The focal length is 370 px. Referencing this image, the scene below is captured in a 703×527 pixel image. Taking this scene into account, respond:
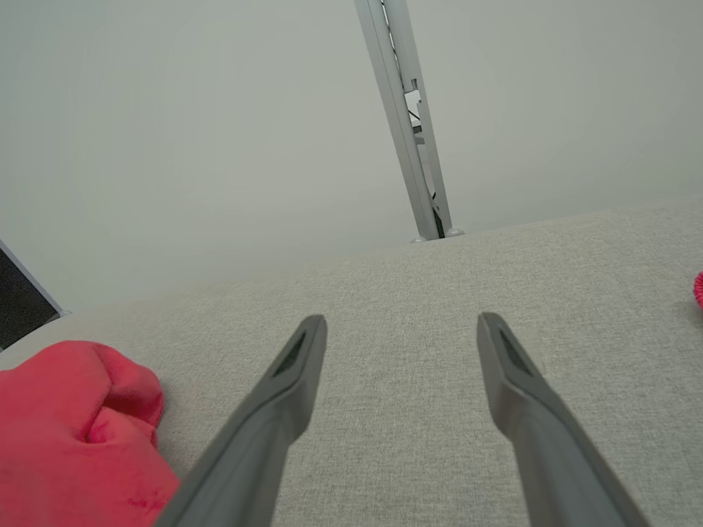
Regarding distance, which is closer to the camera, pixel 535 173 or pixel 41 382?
pixel 41 382

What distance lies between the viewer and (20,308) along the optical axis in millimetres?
1579

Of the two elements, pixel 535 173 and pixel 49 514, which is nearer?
pixel 49 514

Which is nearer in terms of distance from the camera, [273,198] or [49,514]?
[49,514]

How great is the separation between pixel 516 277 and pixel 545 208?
411 millimetres

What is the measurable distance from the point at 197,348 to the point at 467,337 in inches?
9.48

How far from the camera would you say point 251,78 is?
24.36 inches

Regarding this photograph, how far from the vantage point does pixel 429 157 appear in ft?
2.061

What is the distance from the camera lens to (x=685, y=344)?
180mm

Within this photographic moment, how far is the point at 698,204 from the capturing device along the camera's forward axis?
11.97 inches

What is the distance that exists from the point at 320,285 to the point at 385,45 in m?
0.397

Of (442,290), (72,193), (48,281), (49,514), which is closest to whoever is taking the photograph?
(49,514)

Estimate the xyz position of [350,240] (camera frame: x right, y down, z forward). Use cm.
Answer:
(-0.2, -4.5, 73.3)

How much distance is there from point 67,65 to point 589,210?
3.043ft

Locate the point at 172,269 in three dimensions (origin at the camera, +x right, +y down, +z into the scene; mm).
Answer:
(-390, 14, 868)

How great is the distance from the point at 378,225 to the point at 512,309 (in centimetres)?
46.9

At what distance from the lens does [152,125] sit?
2.290 feet

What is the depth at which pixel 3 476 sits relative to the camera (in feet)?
0.585

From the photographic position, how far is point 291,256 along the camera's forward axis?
0.779 meters

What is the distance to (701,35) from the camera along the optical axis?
0.436 m

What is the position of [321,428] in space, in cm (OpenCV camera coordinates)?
(-1.7, 9.6, 22.2)

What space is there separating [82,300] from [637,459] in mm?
1138

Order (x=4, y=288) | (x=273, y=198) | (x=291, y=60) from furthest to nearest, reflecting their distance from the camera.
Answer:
(x=4, y=288) → (x=273, y=198) → (x=291, y=60)
